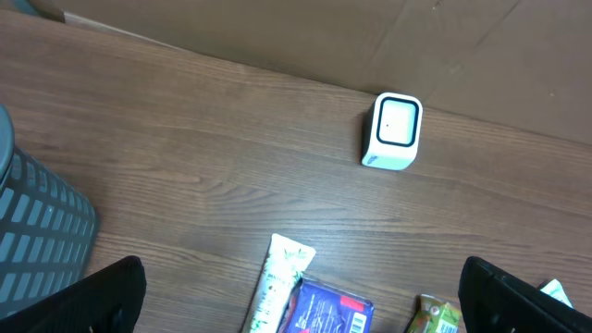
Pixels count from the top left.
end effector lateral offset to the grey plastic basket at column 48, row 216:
0.28 meters to the left.
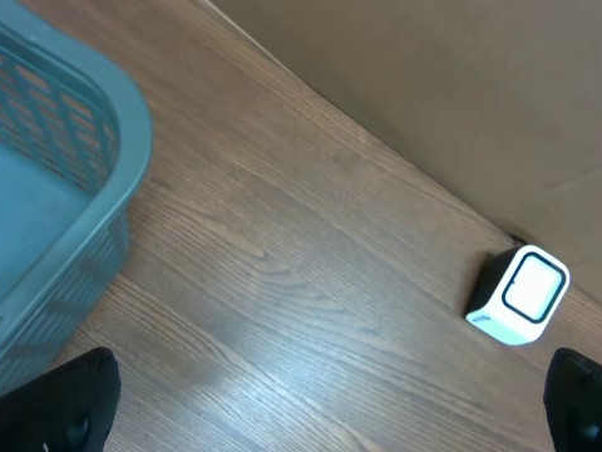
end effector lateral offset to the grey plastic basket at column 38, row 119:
0.25 meters to the left.
